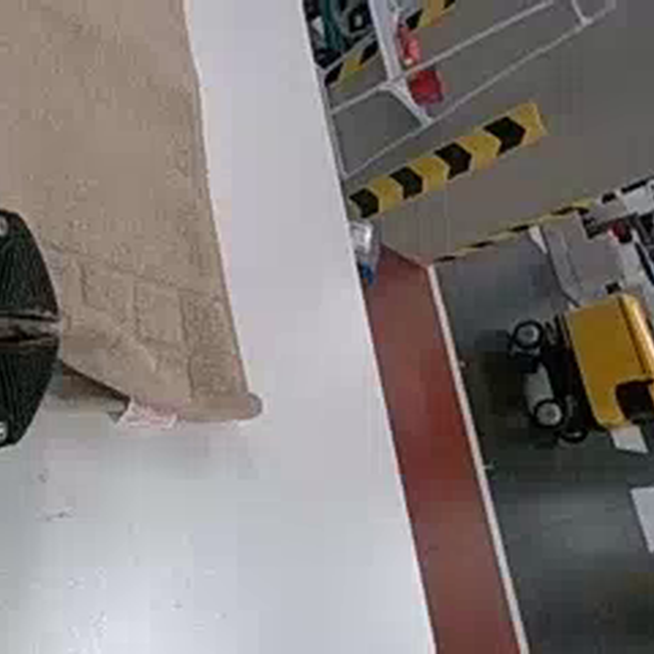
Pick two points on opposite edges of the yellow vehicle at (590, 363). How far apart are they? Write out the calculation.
Physical size ≈ 70.0 cm
Opposite edges: (575, 313), (609, 425)
Size in the image = √((609 - 575)² + (425 - 313)²) = 117 px
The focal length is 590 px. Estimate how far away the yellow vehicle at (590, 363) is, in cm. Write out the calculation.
Depth = focal length · physical size / size in the image = 590 · 70.0 / 117 = 353.0 cm
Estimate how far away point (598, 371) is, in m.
3.47
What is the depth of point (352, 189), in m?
2.38
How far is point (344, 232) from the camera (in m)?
0.47
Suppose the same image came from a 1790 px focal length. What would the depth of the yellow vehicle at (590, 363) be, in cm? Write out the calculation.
Depth = focal length · physical size / size in the image = 1790 · 70.0 / 117 = 1070.9 cm
